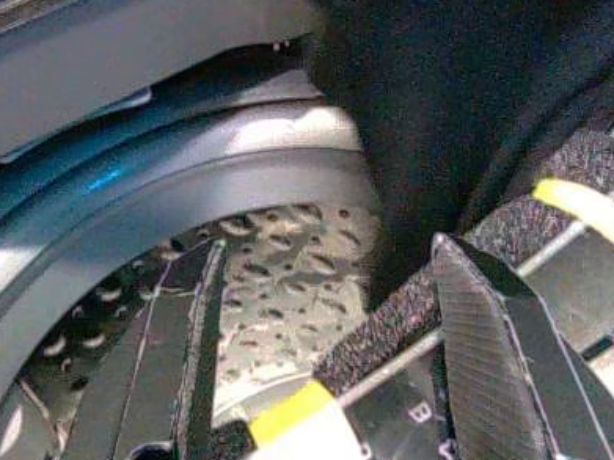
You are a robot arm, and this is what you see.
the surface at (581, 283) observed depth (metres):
0.132
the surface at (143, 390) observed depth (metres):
0.075
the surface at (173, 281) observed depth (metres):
0.093
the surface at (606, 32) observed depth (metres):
0.199
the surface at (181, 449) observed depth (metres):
0.072
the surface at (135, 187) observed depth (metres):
0.435
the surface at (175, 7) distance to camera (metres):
0.347
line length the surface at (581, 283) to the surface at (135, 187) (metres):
0.352
